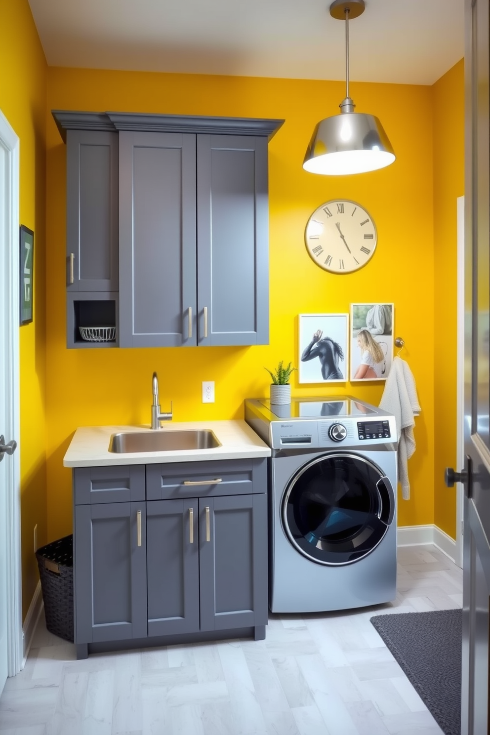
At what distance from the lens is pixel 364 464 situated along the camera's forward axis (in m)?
2.92

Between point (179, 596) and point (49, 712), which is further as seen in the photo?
point (179, 596)

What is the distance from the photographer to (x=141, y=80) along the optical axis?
3.31m

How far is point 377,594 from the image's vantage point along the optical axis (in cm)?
300

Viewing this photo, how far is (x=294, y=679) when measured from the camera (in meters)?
2.47

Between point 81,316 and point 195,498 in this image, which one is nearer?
point 195,498

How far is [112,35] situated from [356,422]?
2.12 meters

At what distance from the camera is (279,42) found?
120 inches

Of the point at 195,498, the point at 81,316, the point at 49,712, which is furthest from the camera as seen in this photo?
the point at 81,316

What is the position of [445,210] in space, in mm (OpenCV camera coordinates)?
(1111, -870, 3521)

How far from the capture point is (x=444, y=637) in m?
2.74

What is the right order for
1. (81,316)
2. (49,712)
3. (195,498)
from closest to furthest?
(49,712)
(195,498)
(81,316)

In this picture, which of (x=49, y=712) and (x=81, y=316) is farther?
(x=81, y=316)

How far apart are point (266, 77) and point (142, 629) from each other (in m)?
2.82

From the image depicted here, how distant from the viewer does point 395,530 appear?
2.98 meters

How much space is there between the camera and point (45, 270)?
323cm

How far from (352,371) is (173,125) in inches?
63.8

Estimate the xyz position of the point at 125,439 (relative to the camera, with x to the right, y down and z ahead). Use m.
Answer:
(-0.60, 0.36, 3.18)

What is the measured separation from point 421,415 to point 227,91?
6.97ft

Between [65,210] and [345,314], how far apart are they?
5.22 feet

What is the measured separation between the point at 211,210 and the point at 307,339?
94cm

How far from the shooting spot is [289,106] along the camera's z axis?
3453 mm

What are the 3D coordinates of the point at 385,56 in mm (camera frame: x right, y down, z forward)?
(711, -1579, 3223)
